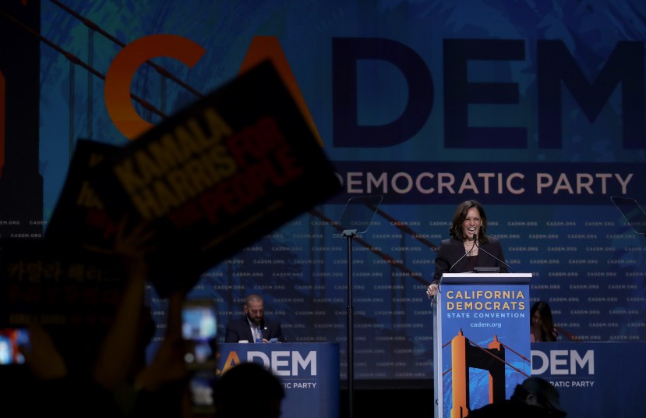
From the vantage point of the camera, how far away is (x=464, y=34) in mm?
17553

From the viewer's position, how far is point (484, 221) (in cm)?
1159

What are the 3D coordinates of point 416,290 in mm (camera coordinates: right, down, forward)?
(844, 735, 17052)

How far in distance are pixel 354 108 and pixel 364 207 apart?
3.40m

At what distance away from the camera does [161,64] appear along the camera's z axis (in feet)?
56.0

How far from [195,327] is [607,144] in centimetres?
1489

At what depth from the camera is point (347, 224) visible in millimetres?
13220

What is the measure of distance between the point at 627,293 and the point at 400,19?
3.26 m

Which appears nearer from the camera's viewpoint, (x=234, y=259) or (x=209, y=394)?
(x=209, y=394)

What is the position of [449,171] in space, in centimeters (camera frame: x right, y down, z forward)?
(116, -35, 1735)

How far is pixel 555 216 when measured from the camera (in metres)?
17.5

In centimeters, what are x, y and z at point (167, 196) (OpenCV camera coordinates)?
(-25, -2, 298)

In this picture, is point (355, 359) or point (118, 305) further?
point (355, 359)

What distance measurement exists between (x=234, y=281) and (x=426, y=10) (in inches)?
122

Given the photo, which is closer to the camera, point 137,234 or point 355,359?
point 137,234

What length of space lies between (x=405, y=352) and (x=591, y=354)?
484cm

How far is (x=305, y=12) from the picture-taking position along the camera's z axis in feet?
56.6

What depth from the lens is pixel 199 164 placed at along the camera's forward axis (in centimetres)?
297

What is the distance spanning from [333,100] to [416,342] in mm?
2344

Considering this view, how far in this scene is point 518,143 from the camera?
57.5 ft

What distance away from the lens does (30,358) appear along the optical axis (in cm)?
316
